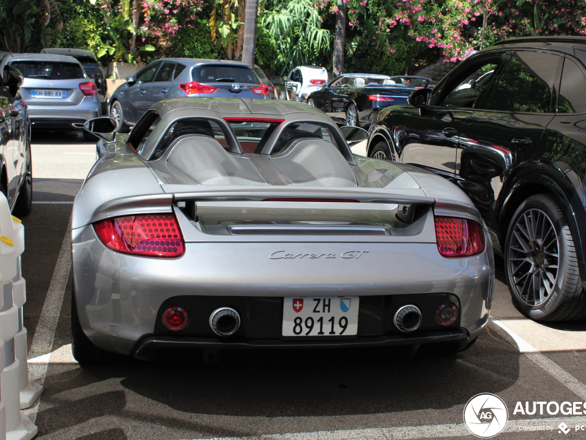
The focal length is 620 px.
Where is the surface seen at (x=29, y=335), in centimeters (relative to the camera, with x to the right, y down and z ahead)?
(-136, 59, 321)

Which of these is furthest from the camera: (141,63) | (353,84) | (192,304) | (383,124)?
(141,63)

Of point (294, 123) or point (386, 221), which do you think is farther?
point (294, 123)

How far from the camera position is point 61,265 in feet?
14.4

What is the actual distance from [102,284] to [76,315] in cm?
34

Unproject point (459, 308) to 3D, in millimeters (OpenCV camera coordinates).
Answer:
(685, 361, 2530)

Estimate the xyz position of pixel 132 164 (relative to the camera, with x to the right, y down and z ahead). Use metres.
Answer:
(-0.75, -0.26, 2.90)

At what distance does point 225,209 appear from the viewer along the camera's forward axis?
2.62 metres

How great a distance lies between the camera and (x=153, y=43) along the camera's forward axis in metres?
24.4

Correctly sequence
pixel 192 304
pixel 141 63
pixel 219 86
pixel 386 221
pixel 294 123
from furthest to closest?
pixel 141 63, pixel 219 86, pixel 294 123, pixel 386 221, pixel 192 304

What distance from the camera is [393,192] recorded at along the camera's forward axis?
102 inches

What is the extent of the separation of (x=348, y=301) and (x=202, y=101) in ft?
6.09

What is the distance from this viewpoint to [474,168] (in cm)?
432

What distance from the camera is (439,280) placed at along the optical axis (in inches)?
96.4

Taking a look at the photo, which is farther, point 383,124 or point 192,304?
point 383,124

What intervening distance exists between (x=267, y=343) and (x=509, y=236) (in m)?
2.18

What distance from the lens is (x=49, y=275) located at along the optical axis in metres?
4.18

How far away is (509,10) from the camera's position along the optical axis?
2772 cm

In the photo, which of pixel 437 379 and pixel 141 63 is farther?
pixel 141 63

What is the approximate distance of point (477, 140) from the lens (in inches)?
168

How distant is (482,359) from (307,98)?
52.0ft

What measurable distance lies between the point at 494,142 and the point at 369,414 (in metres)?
2.29

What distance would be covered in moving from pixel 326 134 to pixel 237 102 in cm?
165
